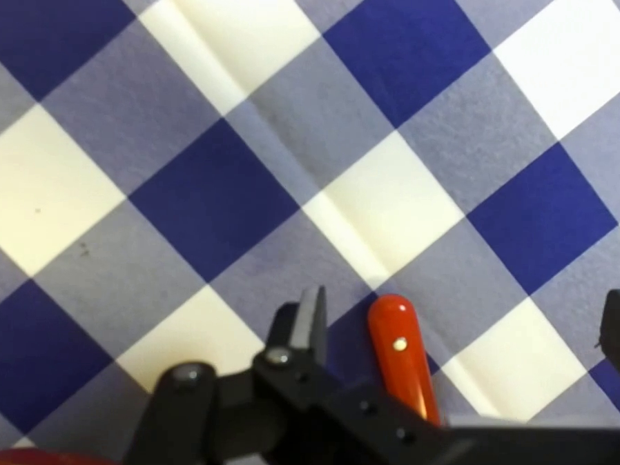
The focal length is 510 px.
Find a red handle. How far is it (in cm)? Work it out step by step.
Location: (392, 318)
Edge pixels: (380, 367), (425, 356)
Size in pixels = √((425 - 380)² + (367 - 356)²) = 46 px
True size ≈ 1.7 cm
Depth = focal length × true size / size in pixels = 510 × 1.7 / 46 = 18.8 cm
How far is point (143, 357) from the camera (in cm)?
18.1
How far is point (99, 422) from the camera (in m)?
0.183
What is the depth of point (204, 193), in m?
0.175
